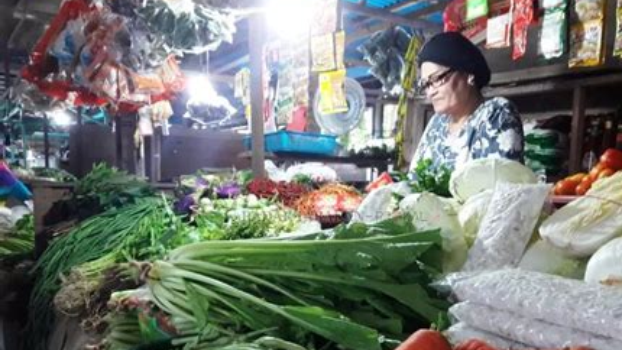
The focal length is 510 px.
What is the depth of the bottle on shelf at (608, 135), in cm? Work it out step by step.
Opposite edges: (608, 117), (604, 151)
Actual span ≈ 24.5 cm
Span in pixels = √((608 − 604)² + (151 − 117)²) = 34 px
Depth = focal length × actual span / span in pixels = 510 × 24.5 / 34 = 367.5 cm
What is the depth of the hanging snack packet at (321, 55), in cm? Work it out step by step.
Opposite edges: (322, 34), (324, 71)
Actual span ≈ 33.2 cm
Span in pixels = √((324 − 322)² + (71 − 34)²) = 37 px
Depth = focal length × actual span / span in pixels = 510 × 33.2 / 37 = 457.6 cm
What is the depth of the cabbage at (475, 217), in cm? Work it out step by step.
Opposite edges: (491, 189), (468, 244)
Actual span ≈ 21.8 cm
Span in pixels = √((491 − 468)² + (244 − 189)²) = 60 px
Depth = focal length × actual span / span in pixels = 510 × 21.8 / 60 = 185.3 cm
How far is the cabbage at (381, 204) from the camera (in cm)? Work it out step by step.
Opposite edges: (352, 221), (409, 185)
Actual span ≈ 30.9 cm
Span in pixels = √((409 − 352)² + (221 − 185)²) = 67 px
Depth = focal length × actual span / span in pixels = 510 × 30.9 / 67 = 235.2 cm
